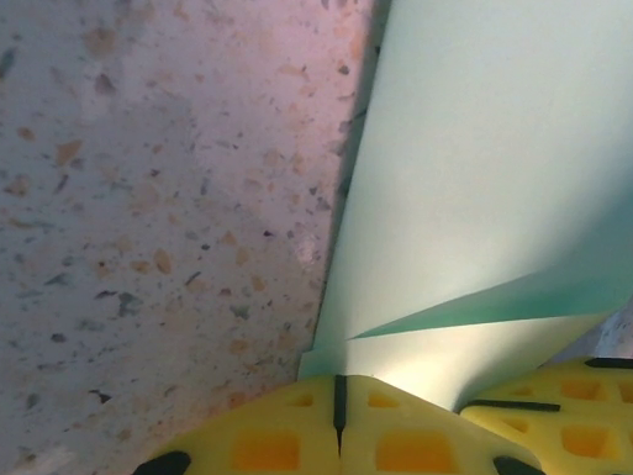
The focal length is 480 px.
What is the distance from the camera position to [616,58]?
0.314ft

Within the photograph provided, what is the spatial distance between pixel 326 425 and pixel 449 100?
0.06 meters

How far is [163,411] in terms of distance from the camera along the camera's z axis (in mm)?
77

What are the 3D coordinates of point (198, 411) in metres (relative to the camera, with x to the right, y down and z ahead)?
(-0.019, 0.029, 0.081)

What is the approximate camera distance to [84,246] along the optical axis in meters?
0.06

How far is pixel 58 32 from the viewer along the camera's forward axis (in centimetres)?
5.0

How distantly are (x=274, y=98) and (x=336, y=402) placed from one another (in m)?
0.05

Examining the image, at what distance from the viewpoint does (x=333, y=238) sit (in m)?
0.08

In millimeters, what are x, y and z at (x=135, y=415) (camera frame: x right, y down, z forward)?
(-28, 27, 75)

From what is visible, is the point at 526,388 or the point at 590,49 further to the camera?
the point at 526,388

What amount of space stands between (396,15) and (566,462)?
91 millimetres

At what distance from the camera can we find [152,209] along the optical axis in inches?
2.47

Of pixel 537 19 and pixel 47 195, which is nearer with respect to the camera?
pixel 47 195

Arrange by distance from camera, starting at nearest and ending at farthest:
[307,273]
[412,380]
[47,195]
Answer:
[47,195] → [307,273] → [412,380]

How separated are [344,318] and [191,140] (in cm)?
4.3

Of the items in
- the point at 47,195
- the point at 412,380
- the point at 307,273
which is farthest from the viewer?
the point at 412,380

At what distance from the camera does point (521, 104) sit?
0.286 ft

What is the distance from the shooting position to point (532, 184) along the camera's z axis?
9.8 centimetres

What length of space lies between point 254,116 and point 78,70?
2.1 cm

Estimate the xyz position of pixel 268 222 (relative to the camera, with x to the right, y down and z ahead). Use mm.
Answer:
(-7, -2, 72)

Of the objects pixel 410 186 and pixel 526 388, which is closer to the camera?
pixel 410 186

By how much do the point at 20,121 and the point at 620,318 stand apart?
0.17 metres

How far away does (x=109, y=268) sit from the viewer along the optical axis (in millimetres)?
63
